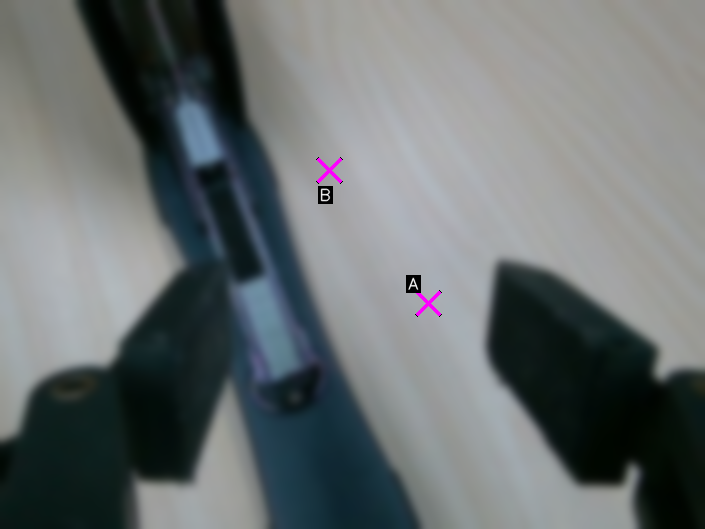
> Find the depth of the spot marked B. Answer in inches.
9.0
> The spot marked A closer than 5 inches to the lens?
No.
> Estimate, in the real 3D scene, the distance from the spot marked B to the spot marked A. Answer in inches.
3.0
